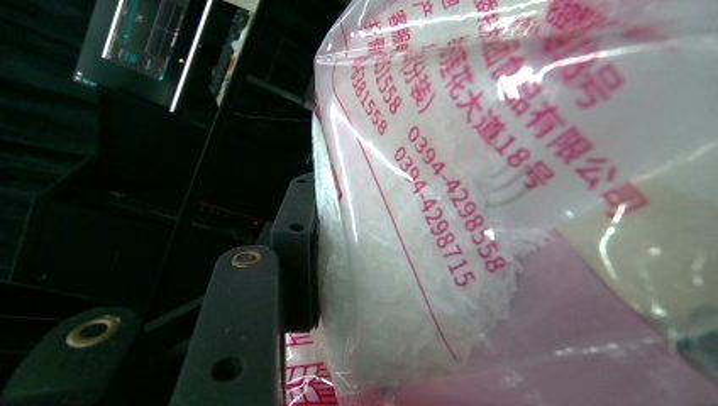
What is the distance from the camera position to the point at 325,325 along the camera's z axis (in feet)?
0.280

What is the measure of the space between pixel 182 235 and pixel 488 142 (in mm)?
1231

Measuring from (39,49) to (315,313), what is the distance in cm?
208.8

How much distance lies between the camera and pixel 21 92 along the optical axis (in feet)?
5.152

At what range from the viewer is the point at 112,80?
139.0 cm

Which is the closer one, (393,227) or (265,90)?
(393,227)

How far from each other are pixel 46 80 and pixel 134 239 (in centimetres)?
85.2

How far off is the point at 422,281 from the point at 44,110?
6.988 ft

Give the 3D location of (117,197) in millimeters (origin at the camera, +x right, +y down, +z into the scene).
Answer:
(-1024, -26, 1552)

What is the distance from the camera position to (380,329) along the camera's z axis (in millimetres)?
75

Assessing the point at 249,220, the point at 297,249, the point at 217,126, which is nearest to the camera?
the point at 297,249

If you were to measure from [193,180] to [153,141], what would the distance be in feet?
2.152

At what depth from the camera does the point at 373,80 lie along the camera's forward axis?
0.076m

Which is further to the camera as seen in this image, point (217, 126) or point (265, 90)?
point (265, 90)

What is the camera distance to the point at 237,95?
3.619ft

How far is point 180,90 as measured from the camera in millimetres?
1462

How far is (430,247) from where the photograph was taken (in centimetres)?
7.0

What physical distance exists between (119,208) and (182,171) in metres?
0.327

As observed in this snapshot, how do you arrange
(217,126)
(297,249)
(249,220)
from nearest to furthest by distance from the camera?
(297,249) → (217,126) → (249,220)

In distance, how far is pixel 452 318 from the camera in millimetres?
67

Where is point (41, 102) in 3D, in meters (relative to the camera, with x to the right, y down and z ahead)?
(-1.392, -0.443, 1.601)

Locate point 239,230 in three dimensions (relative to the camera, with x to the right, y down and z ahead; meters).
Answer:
(-0.525, 0.123, 1.623)
